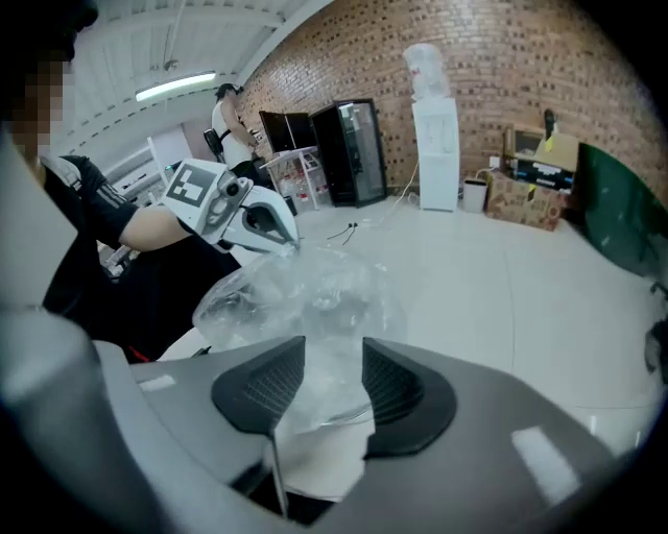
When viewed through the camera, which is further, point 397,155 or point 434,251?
point 397,155

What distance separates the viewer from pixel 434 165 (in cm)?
96.5

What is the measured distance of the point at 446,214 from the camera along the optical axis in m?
1.094

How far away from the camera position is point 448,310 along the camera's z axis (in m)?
0.520

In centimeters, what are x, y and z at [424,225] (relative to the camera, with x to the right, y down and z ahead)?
(64.9, -25.8, 104.1)

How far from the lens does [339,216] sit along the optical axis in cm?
158.2

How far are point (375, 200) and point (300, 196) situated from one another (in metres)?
0.963

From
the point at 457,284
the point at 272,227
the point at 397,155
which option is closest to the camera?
the point at 272,227

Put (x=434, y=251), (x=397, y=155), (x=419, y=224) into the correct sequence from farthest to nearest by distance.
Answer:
(x=397, y=155) > (x=419, y=224) > (x=434, y=251)

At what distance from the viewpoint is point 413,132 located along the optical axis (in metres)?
1.188

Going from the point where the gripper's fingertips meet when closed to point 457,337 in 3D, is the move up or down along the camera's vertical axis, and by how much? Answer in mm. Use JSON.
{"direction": "down", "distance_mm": 209}

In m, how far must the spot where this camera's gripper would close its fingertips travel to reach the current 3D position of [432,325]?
0.561

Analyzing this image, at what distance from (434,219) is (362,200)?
2.614ft

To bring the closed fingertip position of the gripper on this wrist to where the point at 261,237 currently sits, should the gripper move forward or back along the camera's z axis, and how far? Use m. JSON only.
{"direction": "forward", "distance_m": 0.087}

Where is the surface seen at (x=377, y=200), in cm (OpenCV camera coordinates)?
(47.5, -67.6, 166.3)

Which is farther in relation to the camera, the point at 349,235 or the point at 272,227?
the point at 349,235

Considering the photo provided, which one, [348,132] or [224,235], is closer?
[224,235]

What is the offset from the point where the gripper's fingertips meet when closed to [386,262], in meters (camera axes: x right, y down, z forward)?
(0.292, -0.048, 0.733)

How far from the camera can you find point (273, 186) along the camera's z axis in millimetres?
2444

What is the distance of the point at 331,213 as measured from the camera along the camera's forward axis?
1.732 m

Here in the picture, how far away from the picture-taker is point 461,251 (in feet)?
2.409

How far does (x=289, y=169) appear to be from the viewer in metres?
2.232

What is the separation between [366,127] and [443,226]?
1198 millimetres

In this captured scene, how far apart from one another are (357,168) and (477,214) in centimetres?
118.6

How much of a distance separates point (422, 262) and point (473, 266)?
0.266 meters

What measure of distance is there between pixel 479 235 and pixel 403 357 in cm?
116.8

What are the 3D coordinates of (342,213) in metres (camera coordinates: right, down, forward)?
(0.087, -0.512, 1.634)
